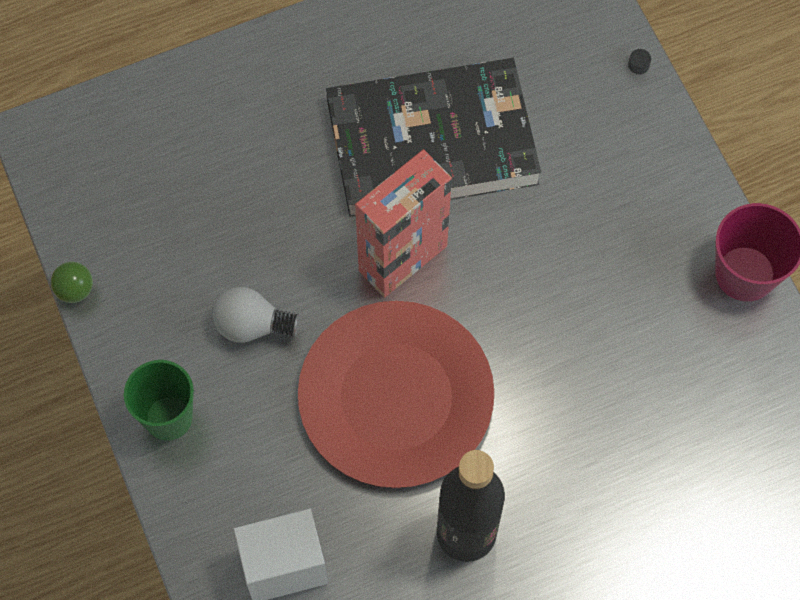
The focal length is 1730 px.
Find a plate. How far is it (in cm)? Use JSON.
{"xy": [396, 393], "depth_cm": 176.4}
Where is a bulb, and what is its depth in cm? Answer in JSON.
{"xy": [251, 316], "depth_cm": 174.4}
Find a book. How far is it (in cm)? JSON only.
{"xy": [440, 121], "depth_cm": 185.0}
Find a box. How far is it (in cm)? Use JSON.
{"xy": [403, 223], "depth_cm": 167.2}
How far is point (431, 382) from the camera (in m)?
1.769
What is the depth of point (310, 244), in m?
1.830
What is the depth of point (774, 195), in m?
2.748
